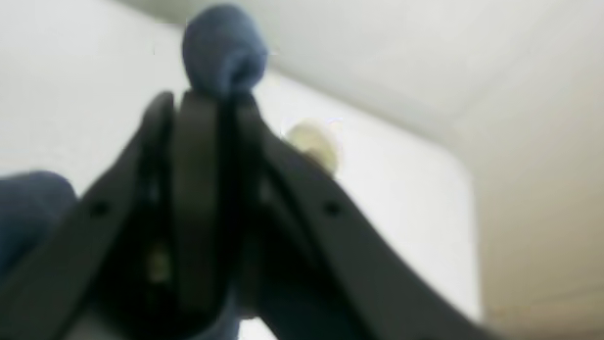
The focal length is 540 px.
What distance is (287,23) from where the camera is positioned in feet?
1.850

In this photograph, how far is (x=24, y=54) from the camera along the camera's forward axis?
41.6cm

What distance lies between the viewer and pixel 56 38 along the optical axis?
1.436ft

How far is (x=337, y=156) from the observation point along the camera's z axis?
0.581m

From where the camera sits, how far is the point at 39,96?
0.409m

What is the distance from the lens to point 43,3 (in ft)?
1.454
